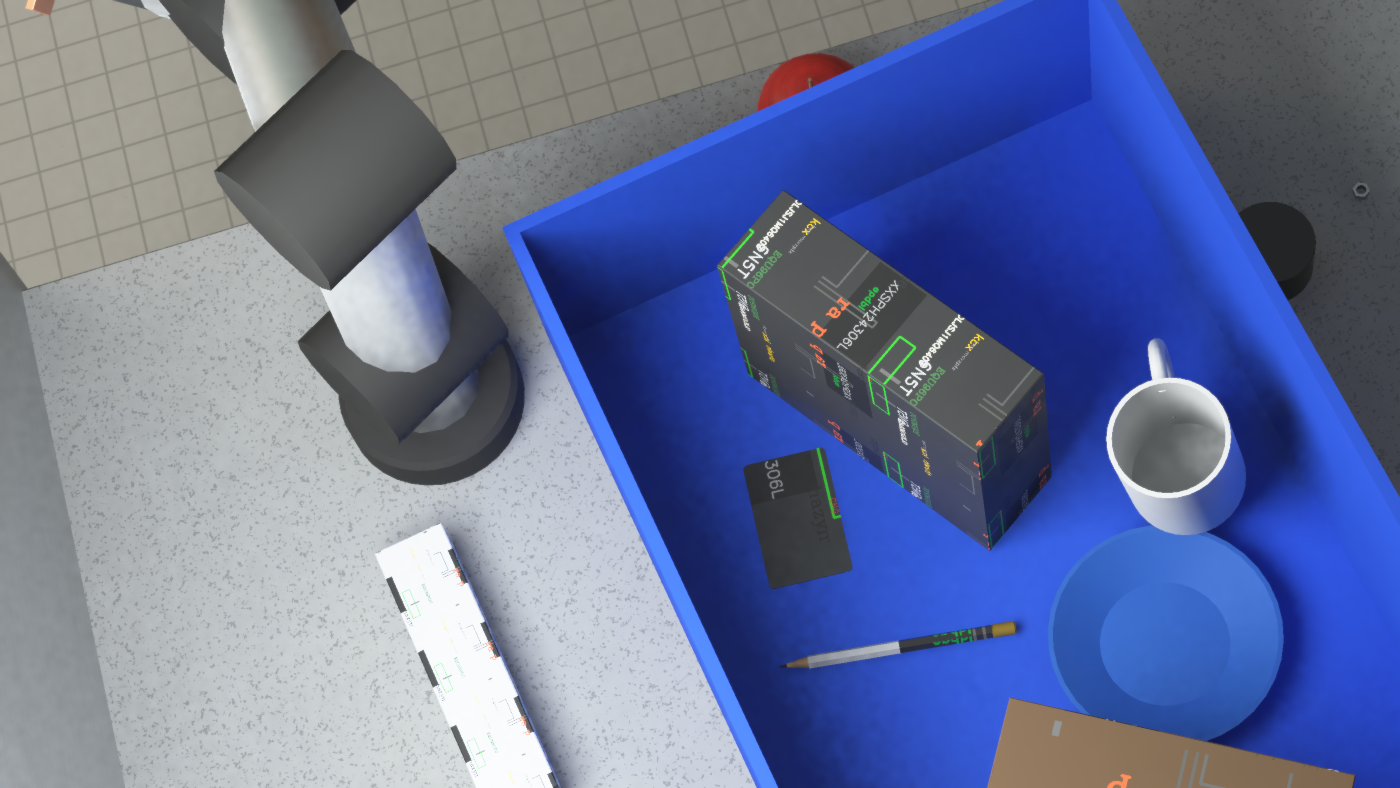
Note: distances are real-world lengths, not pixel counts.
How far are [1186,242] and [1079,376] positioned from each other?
109mm

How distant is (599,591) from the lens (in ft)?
7.078

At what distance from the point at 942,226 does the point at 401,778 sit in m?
0.501

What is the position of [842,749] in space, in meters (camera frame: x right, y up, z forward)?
(0.088, -0.220, 2.096)

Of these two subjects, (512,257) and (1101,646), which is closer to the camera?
(1101,646)

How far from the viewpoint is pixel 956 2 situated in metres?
3.154

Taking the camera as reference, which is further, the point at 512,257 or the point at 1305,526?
the point at 512,257

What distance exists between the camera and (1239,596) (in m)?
2.089

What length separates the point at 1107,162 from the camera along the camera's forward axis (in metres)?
2.223

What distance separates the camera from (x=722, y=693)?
76.52 inches

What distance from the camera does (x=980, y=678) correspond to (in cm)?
210.2

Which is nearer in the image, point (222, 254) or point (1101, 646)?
point (1101, 646)

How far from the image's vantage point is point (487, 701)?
209.9 centimetres

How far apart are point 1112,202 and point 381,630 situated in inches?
21.60

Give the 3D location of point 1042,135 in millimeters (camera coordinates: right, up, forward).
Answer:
(226, 170, 2236)

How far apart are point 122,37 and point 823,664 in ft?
4.580

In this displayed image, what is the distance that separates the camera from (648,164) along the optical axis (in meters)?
2.077

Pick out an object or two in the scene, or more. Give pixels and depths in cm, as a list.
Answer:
- pencil [904, 645]: 210.8 cm
- card [797, 518]: 215.6 cm
